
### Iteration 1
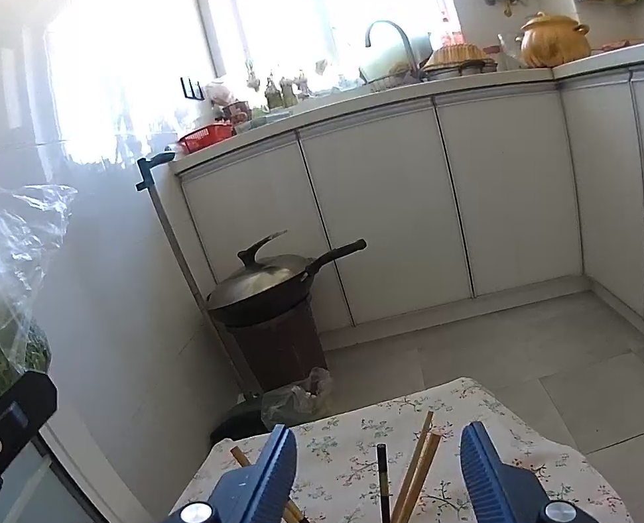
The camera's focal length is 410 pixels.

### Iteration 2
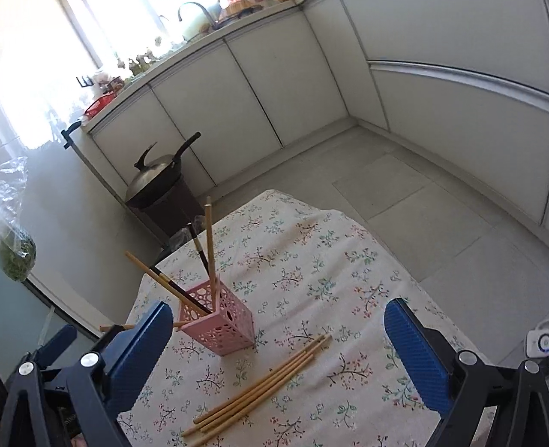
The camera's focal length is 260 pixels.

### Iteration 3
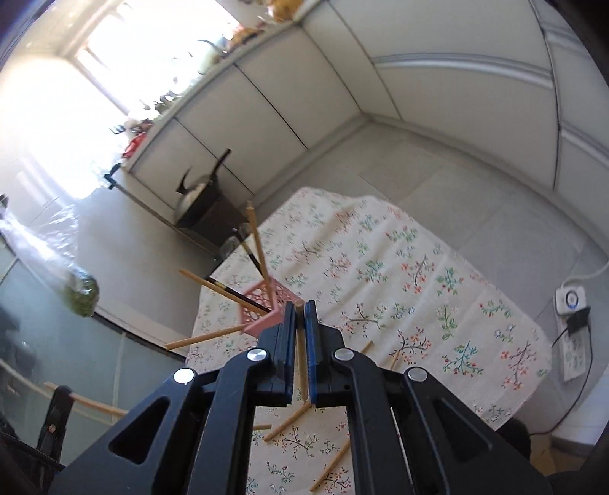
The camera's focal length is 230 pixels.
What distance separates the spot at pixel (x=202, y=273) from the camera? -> 43.9in
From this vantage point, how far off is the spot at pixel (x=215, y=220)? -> 41.6in
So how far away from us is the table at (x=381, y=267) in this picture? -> 14.2in
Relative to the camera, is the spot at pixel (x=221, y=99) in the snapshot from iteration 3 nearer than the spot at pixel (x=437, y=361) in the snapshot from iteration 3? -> No
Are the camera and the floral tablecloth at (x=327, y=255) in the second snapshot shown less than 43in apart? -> Yes
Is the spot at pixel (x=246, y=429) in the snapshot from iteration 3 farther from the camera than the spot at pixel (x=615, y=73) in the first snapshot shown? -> No
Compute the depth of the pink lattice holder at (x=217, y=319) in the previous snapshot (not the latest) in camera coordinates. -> 12.8in
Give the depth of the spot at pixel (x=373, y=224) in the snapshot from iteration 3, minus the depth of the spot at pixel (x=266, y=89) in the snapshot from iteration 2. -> -29.0in
